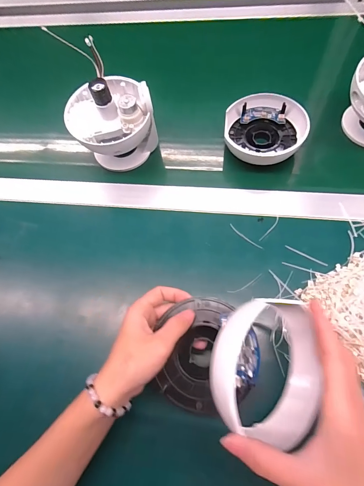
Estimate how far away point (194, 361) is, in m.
0.25
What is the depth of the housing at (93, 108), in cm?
39.0
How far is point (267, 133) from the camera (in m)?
0.38
